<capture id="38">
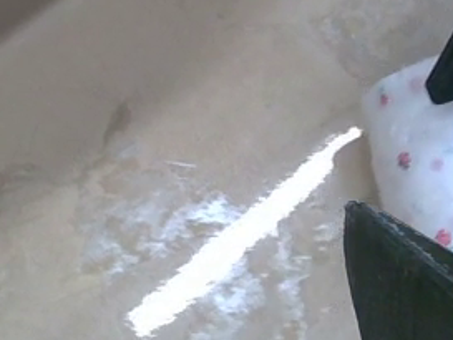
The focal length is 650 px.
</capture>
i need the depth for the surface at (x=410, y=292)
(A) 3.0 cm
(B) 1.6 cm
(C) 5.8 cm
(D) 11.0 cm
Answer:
(D) 11.0 cm
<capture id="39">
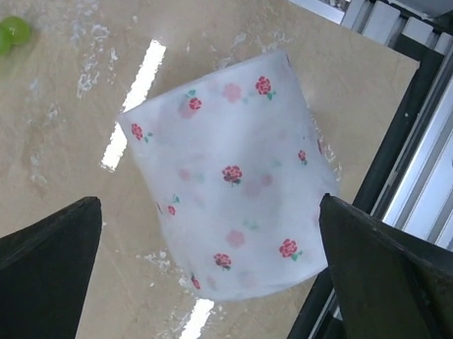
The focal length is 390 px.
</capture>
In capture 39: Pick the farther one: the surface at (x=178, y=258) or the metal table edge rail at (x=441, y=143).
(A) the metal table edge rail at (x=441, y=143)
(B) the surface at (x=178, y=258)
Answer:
(A) the metal table edge rail at (x=441, y=143)
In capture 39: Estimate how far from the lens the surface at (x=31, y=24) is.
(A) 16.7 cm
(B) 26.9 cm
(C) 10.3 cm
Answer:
(B) 26.9 cm
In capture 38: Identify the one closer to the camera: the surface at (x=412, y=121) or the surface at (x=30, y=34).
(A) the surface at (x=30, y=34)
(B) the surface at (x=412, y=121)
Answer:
(B) the surface at (x=412, y=121)
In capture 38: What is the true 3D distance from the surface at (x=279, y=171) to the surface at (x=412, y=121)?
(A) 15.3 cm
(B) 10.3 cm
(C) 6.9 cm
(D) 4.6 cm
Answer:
(B) 10.3 cm
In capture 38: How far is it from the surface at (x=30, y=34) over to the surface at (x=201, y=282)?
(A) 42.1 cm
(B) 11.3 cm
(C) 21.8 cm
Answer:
(C) 21.8 cm
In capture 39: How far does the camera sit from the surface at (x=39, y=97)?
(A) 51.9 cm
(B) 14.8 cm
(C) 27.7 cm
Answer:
(C) 27.7 cm
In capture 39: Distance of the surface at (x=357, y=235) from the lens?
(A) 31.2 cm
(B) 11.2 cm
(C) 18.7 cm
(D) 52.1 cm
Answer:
(B) 11.2 cm
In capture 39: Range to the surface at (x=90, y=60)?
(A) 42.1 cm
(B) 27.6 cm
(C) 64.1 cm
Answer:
(B) 27.6 cm
